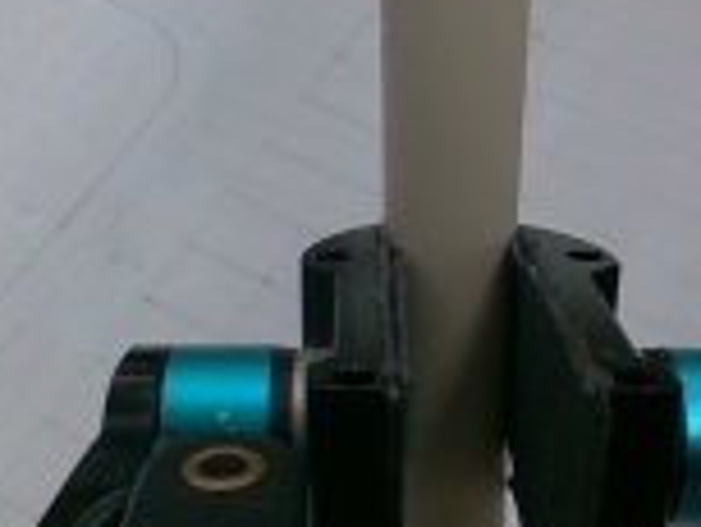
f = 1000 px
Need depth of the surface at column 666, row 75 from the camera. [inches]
11.9 inches
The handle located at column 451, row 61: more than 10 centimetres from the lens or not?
no
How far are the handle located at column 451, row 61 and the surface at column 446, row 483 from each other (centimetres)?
4.1 centimetres
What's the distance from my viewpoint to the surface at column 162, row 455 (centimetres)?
7.0 centimetres
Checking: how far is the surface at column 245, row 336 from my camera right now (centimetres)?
24.9 centimetres
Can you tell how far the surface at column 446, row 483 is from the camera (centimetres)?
9.8 centimetres
